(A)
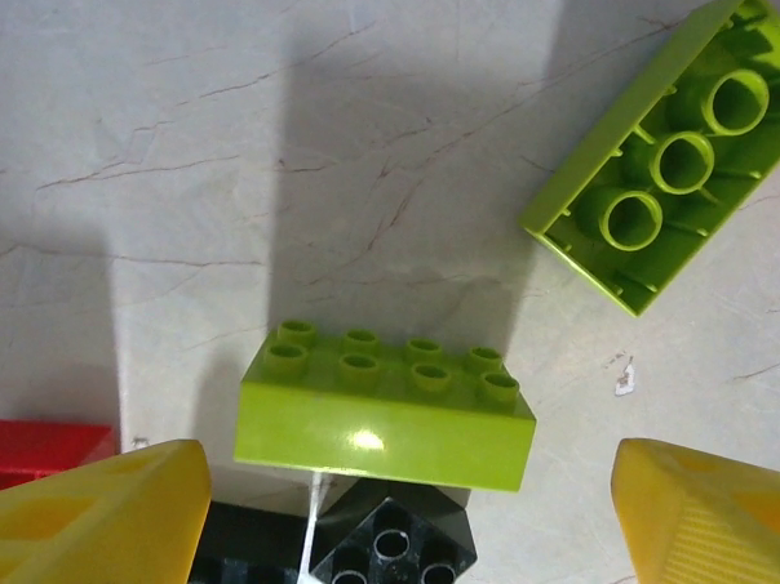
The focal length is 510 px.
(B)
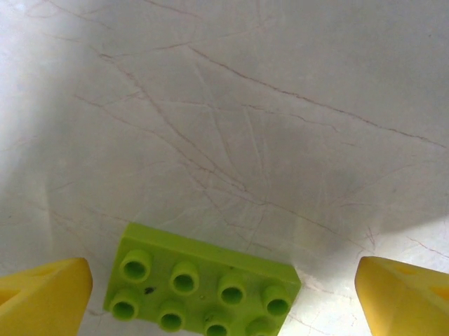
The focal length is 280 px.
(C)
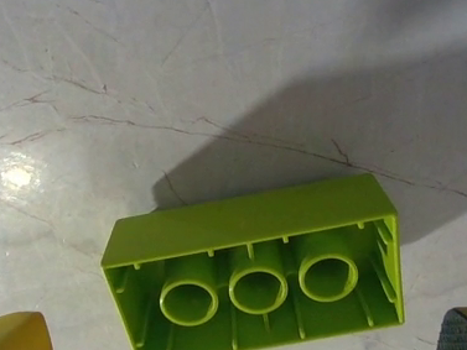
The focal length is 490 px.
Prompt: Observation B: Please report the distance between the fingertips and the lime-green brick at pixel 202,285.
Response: approximately 1.0 cm

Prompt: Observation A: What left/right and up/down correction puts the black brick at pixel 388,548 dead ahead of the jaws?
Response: left: 0.5 cm / down: 4.6 cm

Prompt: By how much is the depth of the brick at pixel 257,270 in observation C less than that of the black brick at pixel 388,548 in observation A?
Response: 2.1 cm

